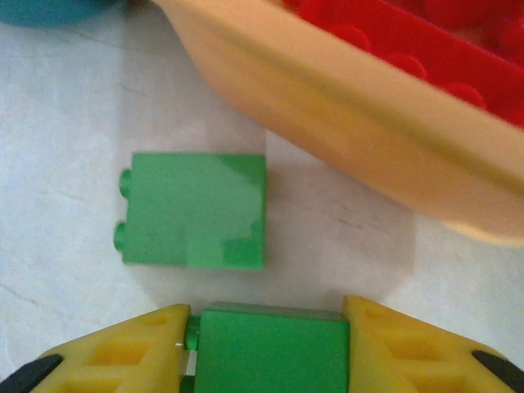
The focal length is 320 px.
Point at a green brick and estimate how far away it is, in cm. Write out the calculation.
Location: (197, 204)
Opposite edges: (128, 208), (264, 212)
Apparent size = sqrt((264 - 128)^2 + (212 - 208)^2) = 136 px
True size: about 3.8 cm
Distance = focal length * true size / apparent size = 320 * 3.8 / 136 = 8.9 cm
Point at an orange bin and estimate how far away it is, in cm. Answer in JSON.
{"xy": [434, 151], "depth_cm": 4.1}
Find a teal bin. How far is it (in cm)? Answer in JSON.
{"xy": [19, 12], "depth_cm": 9.6}
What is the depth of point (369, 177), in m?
0.081
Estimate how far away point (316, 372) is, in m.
0.075
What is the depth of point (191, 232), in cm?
8.7
